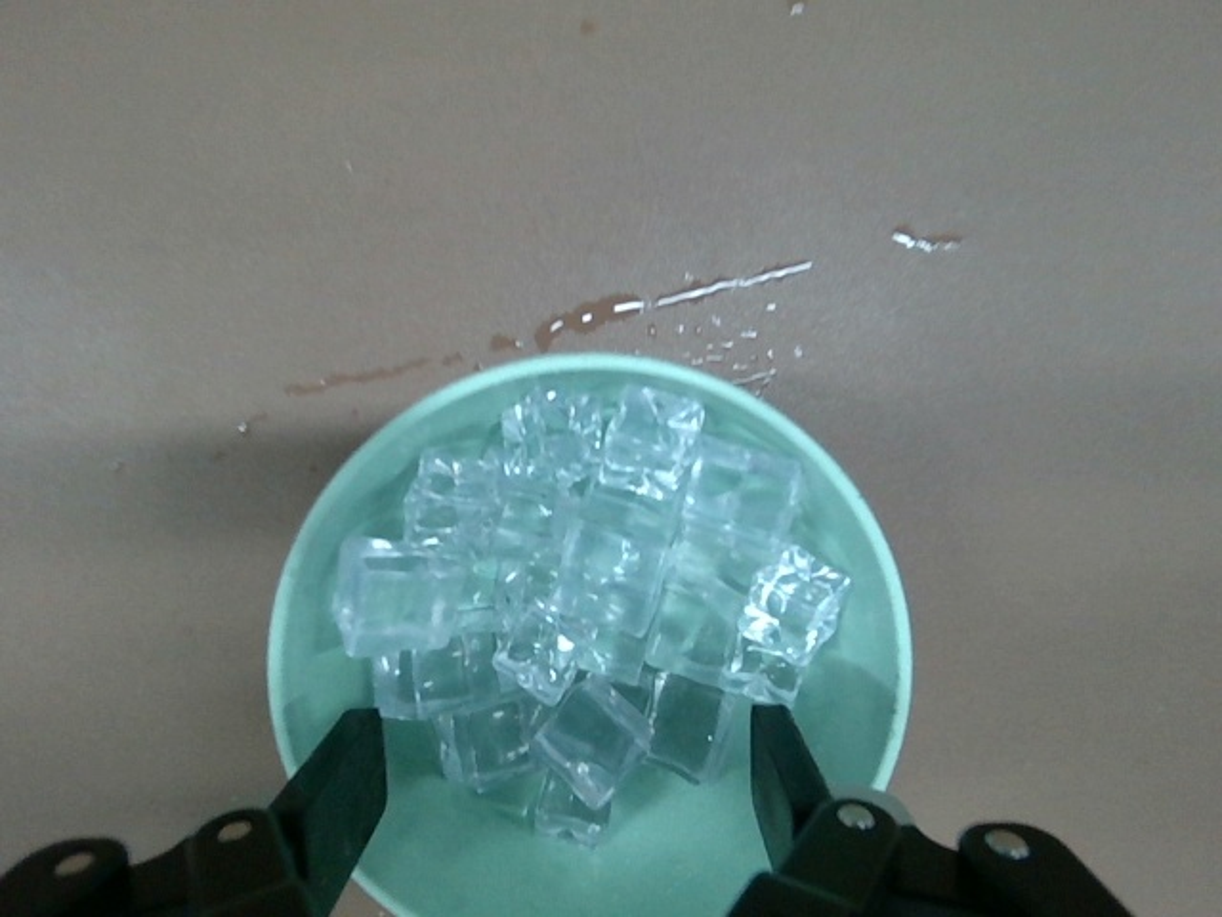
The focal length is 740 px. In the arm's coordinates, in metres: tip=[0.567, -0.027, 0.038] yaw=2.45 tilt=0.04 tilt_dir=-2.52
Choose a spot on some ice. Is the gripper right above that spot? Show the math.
Ice: pixel (583, 612)
Where the gripper would land: (569, 702)
Error right in the picture ≈ 0.004 m
Error up in the picture ≈ 0.022 m
Picture right, in the arm's axes = (cos(yaw), sin(yaw)) = (cos(2.45), sin(2.45)) = (-0.770, 0.638)
Picture up, in the arm's axes = (-sin(yaw), cos(yaw)) = (-0.638, -0.770)
Move = error right × picture right + error up × picture up = 0.004 × (-0.770, 0.638) + 0.022 × (-0.638, -0.770) = (-0.017, -0.014) m
Goal = tip + move = (0.567, -0.027) + (-0.017, -0.014) = (0.550, -0.041) m
Length of the move = √((-0.017)² + (-0.014)²) = 0.022 m
Lined up (within 0.02 m)? 0.022 ≥ 0.02, so no
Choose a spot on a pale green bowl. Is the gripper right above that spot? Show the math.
Pale green bowl: pixel (308, 575)
Where the gripper would land: (569, 702)
Error right in the picture ≈ -0.053 m
Error up in the picture ≈ 0.037 m
Picture right, in the arm's axes = (cos(yaw), sin(yaw)) = (cos(2.45), sin(2.45)) = (-0.770, 0.638)
Picture up, in the arm's axes = (-sin(yaw), cos(yaw)) = (-0.638, -0.770)
Move = error right × picture right + error up × picture up = -0.053 × (-0.770, 0.638) + 0.037 × (-0.638, -0.770) = (0.017, -0.062) m
Goal = tip + move = (0.567, -0.027) + (0.017, -0.062) = (0.584, -0.089) m
Length of the move = √(0.017² + (-0.062)²) = 0.064 m
Lined up (within 0.02 m)? 0.064 ≥ 0.02, so no
